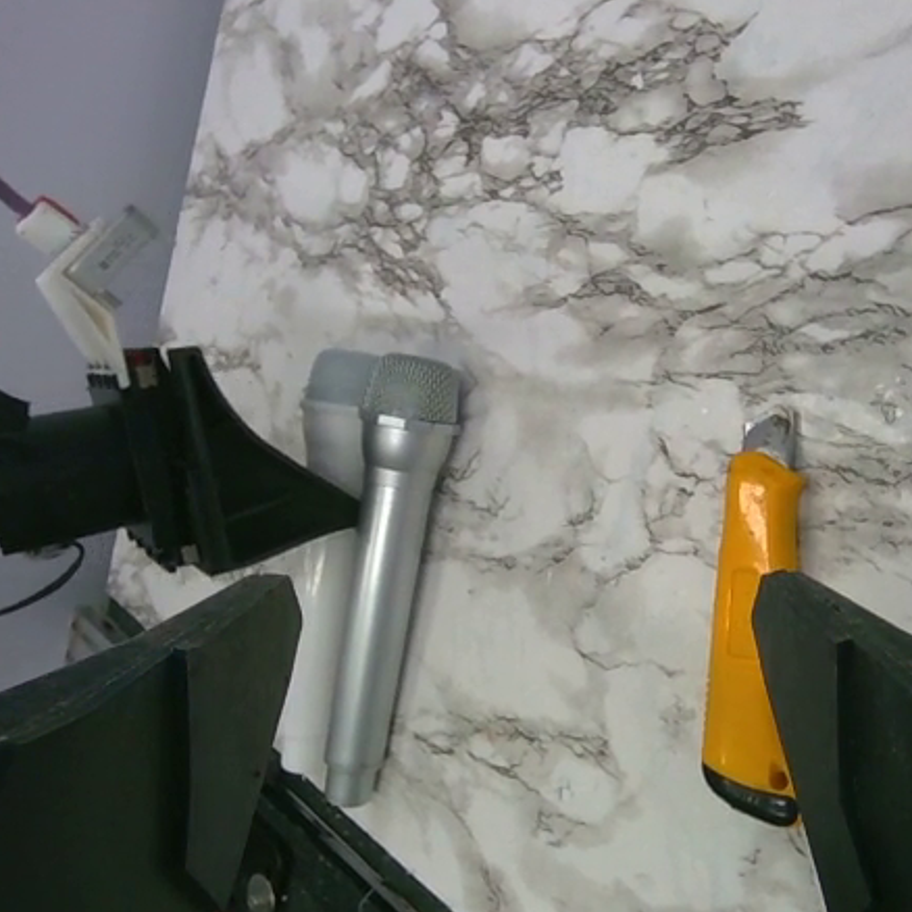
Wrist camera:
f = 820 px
If paper is unrolled rightward across the image from beyond both, which of the orange utility knife @ (748, 773) or the silver microphone @ (411, 407) vanishes under it first?
Answer:
the silver microphone
If you rotated this photo by 180 degrees, would the orange utility knife @ (748, 773) be the higher of the two, compared with the silver microphone @ (411, 407)?
Answer:
yes
